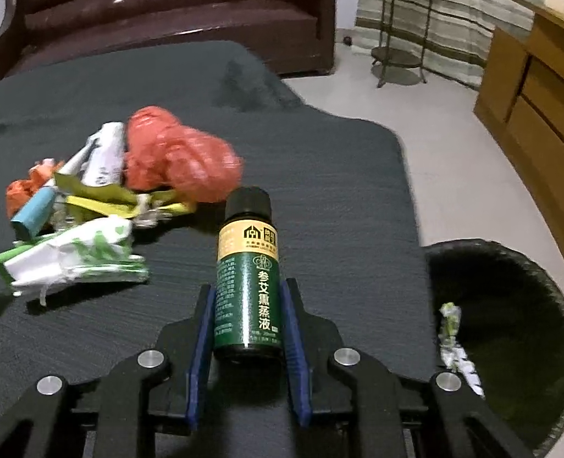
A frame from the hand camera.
the spot at pixel (407, 328) compared to the spot at pixel (114, 2), nearer - The spot at pixel (407, 328).
the spot at pixel (337, 256) depth estimate - 175 millimetres.
dist the spot at pixel (118, 339) to the spot at pixel (402, 249) - 154 millimetres.
more distant: the spot at pixel (118, 339) or the spot at pixel (366, 51) - The spot at pixel (366, 51).
the spot at pixel (402, 249) or the spot at pixel (410, 126) nearer camera - The spot at pixel (402, 249).
